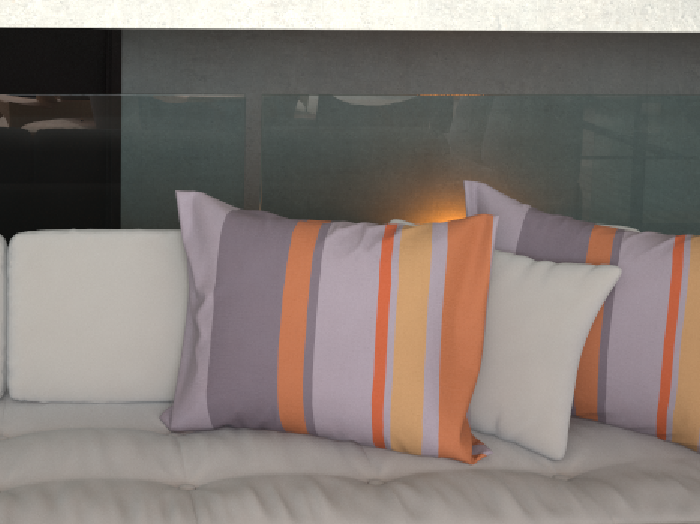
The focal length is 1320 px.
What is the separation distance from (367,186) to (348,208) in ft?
0.29

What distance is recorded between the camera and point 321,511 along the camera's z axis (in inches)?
95.8

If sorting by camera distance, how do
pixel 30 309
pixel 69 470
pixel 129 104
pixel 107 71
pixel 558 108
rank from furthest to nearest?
1. pixel 107 71
2. pixel 558 108
3. pixel 129 104
4. pixel 30 309
5. pixel 69 470

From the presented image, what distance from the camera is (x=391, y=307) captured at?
2.71 meters

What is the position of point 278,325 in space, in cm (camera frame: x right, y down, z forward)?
(-15, 13, 273)

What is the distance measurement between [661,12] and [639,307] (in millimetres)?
1048

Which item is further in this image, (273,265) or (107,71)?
(107,71)

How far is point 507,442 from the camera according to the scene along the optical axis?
2828 millimetres

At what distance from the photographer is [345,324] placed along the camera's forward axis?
107 inches

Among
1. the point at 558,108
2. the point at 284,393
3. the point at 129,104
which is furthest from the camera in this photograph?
the point at 558,108

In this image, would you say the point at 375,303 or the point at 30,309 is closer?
the point at 375,303

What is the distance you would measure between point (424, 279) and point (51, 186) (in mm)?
1516

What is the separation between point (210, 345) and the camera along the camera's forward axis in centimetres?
280

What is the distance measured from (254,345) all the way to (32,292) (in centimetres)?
54

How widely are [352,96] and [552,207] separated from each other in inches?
28.1

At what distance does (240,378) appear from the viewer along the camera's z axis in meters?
2.75

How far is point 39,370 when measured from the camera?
2913 millimetres

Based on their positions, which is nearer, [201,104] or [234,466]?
[234,466]

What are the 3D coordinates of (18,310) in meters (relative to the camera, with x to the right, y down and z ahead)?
(-0.73, 0.11, 2.91)

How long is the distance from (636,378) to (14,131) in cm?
191

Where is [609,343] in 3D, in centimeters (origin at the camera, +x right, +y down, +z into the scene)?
(53, 16, 285)

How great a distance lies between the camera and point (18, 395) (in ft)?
9.57

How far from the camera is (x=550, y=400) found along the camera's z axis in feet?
9.13
